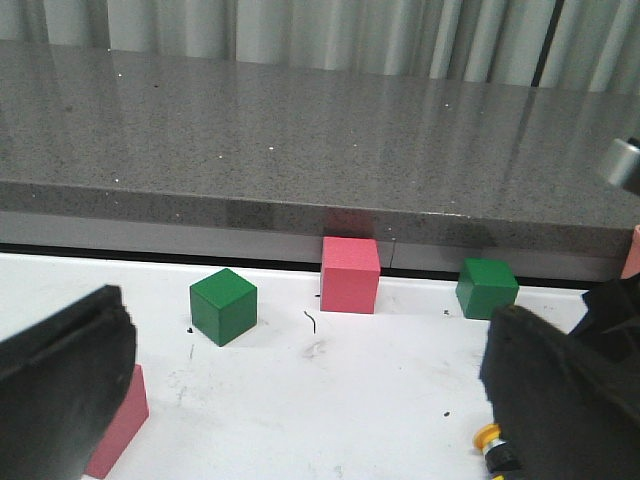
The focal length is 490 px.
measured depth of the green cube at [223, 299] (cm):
46.6
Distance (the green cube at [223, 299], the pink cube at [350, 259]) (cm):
13.9
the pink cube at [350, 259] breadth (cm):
5.9
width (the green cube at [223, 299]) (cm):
7.4
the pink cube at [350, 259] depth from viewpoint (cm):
52.0
